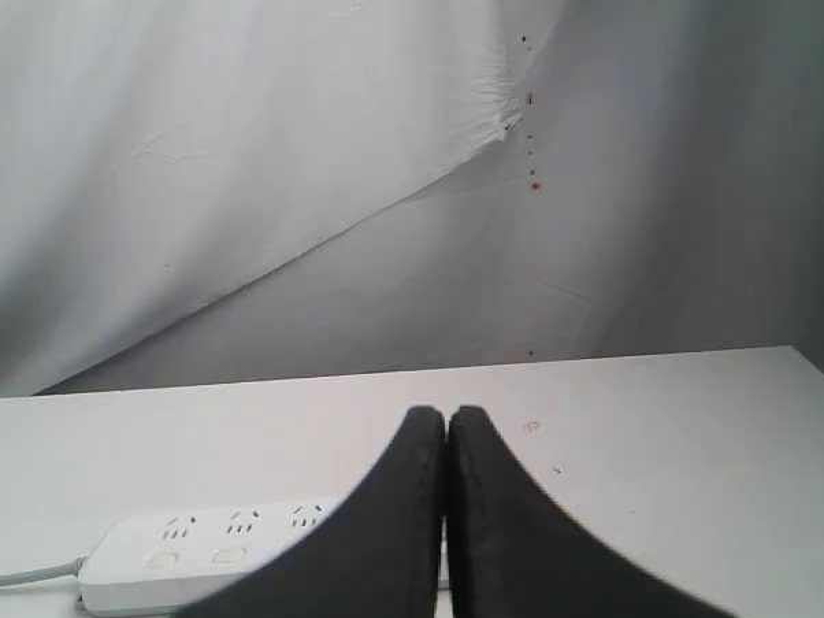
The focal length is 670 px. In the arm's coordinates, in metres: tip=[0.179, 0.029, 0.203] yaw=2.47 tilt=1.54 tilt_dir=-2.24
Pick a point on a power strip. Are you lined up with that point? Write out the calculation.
Power strip: at (156, 562)
Where the gripper would land if lowered vertically: below the picture
Error right in the picture ≈ -0.186 m
Error up in the picture ≈ 0.223 m
Picture right, in the arm's axes = (cos(yaw), sin(yaw)) = (cos(2.47), sin(2.47)) = (-0.783, 0.622)
Picture up, in the arm's axes = (-sin(yaw), cos(yaw)) = (-0.622, -0.783)
Move = error right × picture right + error up × picture up = -0.186 × (-0.783, 0.622) + 0.223 × (-0.622, -0.783) = (0.007, -0.290) m
New position = tip + move = (0.179, 0.029) + (0.007, -0.290) = (0.186, -0.261) m
Length of the move = √(0.007² + (-0.290)²) = 0.290 m
Lined up (within 0.02 m)? 0.290 ≥ 0.02, so no
